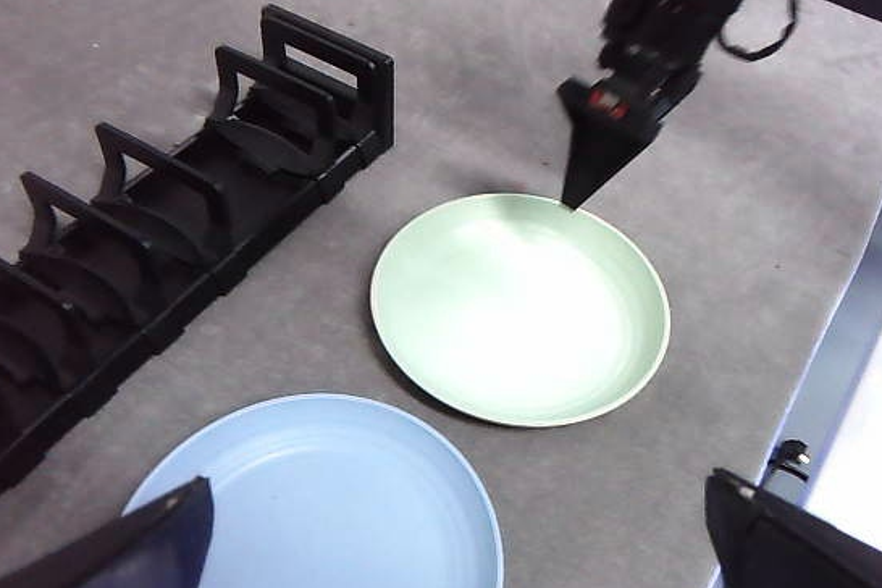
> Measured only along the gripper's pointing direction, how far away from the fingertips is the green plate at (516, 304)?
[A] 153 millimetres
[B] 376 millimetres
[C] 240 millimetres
[B]
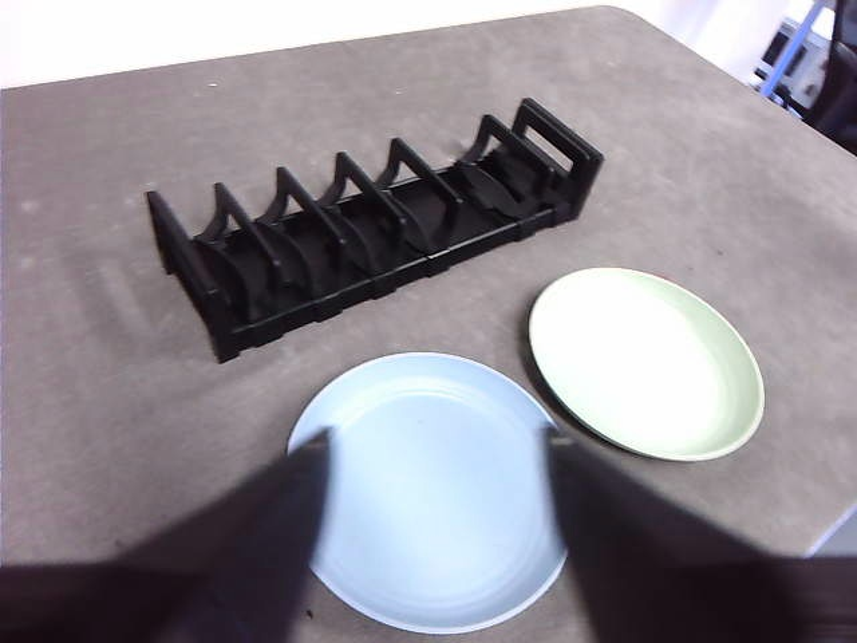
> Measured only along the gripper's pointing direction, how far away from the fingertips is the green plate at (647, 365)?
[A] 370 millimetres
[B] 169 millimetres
[A]
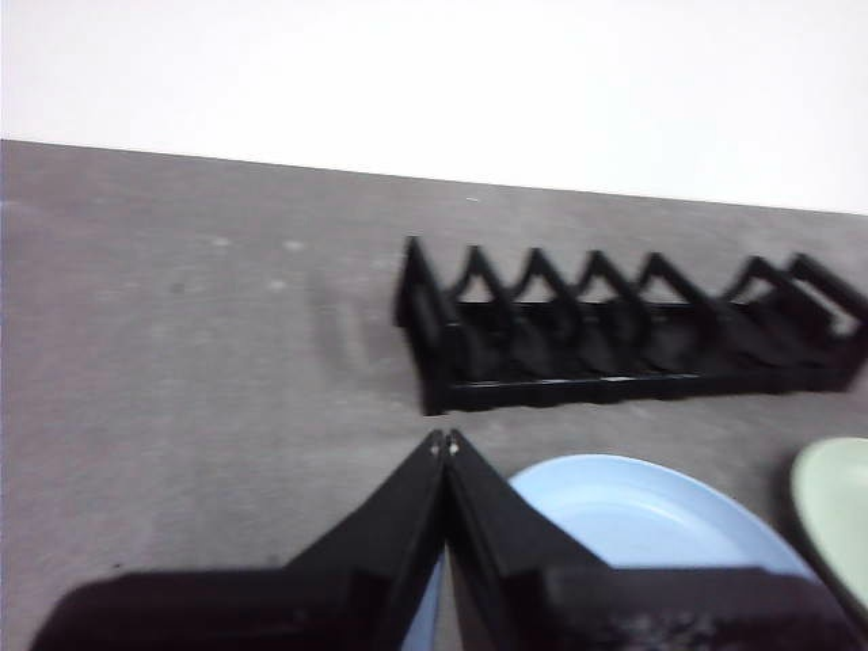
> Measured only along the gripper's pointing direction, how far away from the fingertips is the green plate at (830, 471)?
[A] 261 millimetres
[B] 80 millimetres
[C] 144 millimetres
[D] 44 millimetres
[A]
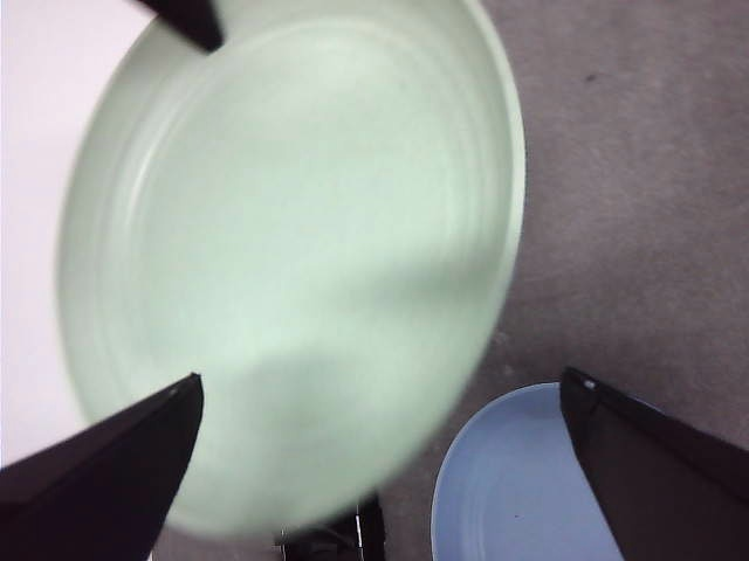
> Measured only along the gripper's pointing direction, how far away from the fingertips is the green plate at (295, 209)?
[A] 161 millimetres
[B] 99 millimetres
[B]
